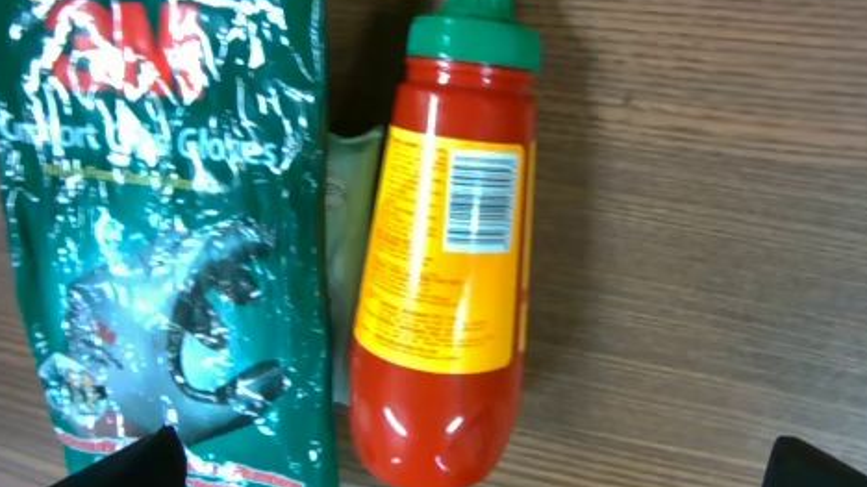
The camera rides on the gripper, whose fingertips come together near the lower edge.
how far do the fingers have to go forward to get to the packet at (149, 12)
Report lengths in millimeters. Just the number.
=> 131
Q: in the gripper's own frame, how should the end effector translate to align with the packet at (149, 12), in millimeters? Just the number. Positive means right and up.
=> -104, +60
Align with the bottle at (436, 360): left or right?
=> left
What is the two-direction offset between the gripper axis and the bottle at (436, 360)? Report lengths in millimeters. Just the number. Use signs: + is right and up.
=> -12, -38
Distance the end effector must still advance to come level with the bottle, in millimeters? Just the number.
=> 82
